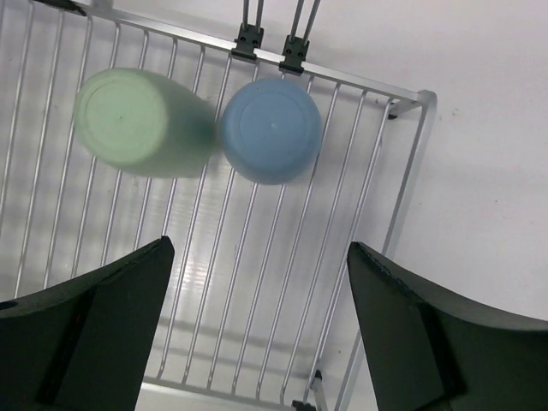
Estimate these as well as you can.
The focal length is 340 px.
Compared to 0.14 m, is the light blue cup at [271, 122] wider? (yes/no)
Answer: no
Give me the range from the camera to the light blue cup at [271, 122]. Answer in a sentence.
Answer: Along the camera's viewing axis, the light blue cup at [271, 122] is 0.184 m out.
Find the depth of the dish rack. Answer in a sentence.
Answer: The range from the camera to the dish rack is 0.360 m.
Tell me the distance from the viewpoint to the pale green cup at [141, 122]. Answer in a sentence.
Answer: The range from the camera to the pale green cup at [141, 122] is 0.182 m.
